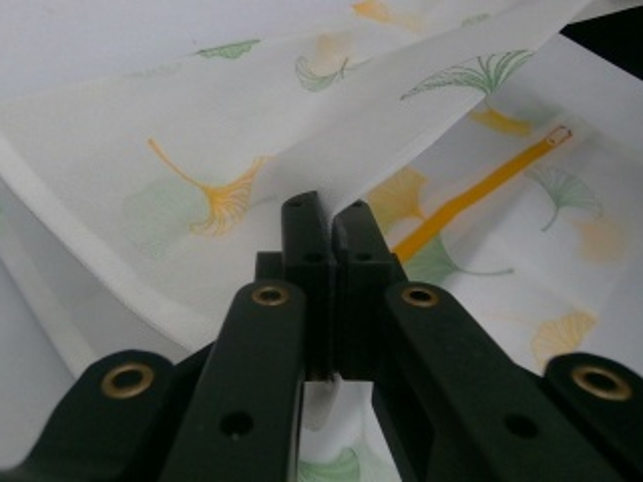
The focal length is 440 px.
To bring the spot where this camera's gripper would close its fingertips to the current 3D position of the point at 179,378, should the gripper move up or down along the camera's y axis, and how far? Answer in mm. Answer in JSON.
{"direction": "down", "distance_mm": 25}

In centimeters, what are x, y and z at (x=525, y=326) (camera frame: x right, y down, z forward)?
(10.9, 4.6, 24.1)

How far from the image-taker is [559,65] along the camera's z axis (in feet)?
1.44

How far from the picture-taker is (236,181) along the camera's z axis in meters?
0.23

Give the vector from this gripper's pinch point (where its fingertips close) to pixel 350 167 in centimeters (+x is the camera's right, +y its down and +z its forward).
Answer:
(1.2, -1.9, 3.5)

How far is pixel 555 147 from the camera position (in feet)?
1.14

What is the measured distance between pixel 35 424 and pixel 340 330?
0.452ft

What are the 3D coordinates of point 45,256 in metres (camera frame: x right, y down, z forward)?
(-0.128, 0.007, 0.192)

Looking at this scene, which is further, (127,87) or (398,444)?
(127,87)

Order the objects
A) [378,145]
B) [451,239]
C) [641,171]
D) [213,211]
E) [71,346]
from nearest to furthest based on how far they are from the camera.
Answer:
[378,145], [71,346], [213,211], [451,239], [641,171]

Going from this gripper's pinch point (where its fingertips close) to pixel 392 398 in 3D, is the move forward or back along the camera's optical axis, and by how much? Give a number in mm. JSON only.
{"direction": "back", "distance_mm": 28}

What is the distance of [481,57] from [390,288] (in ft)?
0.41

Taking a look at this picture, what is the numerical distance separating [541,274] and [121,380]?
25.9 cm

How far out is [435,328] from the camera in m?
0.07

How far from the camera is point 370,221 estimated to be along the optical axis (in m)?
0.10

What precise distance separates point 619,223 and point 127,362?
34.2 cm

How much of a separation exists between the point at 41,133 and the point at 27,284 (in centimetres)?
7.0

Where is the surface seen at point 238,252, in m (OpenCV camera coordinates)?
(-0.041, 0.005, 0.209)

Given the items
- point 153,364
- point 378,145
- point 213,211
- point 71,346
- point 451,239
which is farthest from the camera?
point 451,239

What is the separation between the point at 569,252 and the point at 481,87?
0.17 meters

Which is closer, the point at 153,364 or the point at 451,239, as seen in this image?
the point at 153,364

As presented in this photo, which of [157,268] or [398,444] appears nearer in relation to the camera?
[398,444]

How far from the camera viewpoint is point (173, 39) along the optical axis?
31.4 centimetres

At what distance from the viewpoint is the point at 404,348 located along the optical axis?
0.07 m

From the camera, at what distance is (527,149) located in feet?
1.10

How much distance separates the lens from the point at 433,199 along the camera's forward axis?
27.9 centimetres

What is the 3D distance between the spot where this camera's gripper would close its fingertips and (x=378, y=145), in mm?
53
